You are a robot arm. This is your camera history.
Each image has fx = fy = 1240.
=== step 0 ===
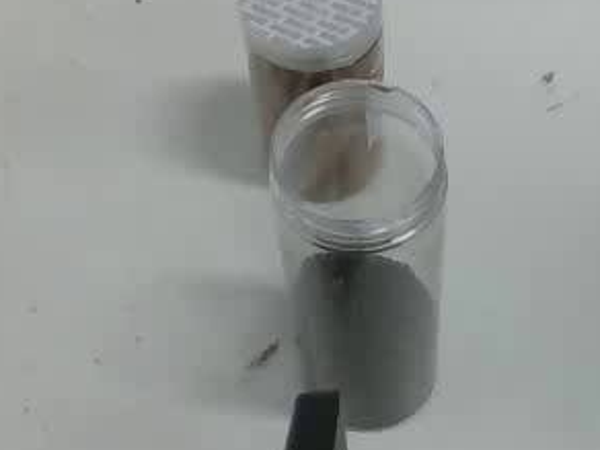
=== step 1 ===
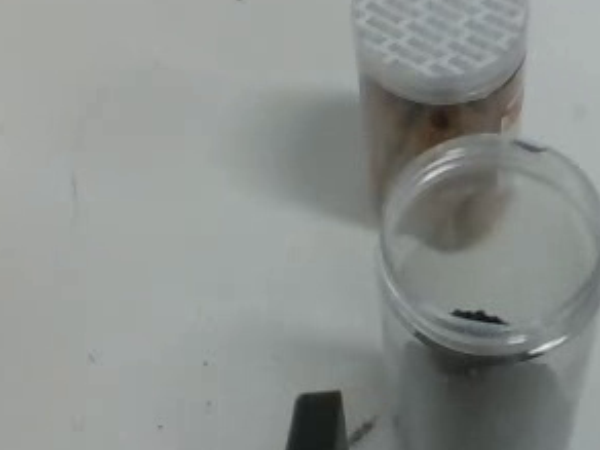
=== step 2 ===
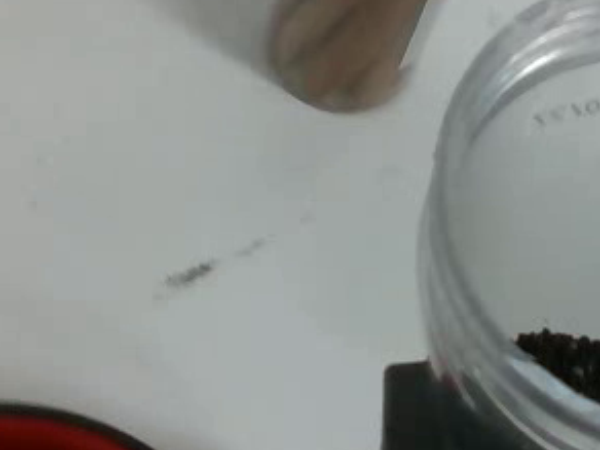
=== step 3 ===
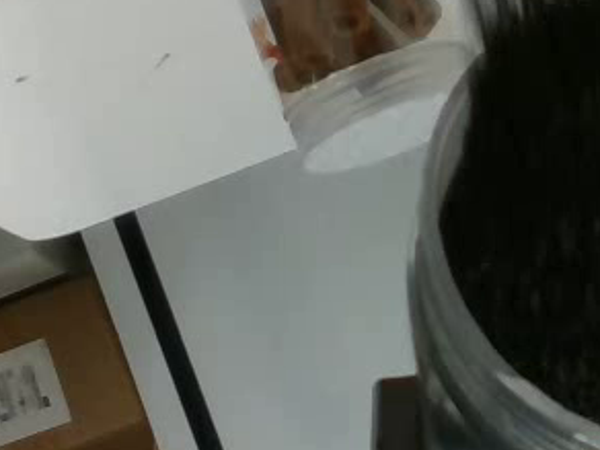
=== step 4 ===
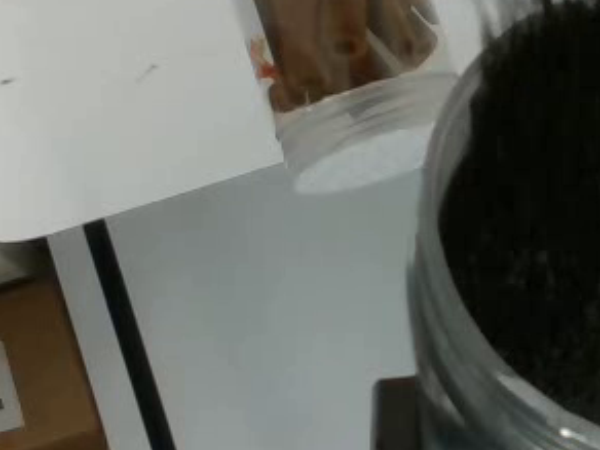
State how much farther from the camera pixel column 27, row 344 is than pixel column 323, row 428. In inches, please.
about 8.0 inches
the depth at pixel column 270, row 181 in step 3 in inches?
about 46.7 inches
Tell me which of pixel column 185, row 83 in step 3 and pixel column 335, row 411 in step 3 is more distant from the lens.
pixel column 335, row 411 in step 3
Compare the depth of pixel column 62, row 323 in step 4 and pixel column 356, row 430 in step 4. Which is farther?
pixel column 62, row 323 in step 4
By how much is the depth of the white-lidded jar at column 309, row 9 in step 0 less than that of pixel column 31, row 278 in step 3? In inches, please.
30.8 inches
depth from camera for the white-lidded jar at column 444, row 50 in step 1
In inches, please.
about 17.1 inches
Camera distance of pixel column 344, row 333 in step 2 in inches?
about 17.9 inches
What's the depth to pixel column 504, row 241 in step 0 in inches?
about 24.1 inches
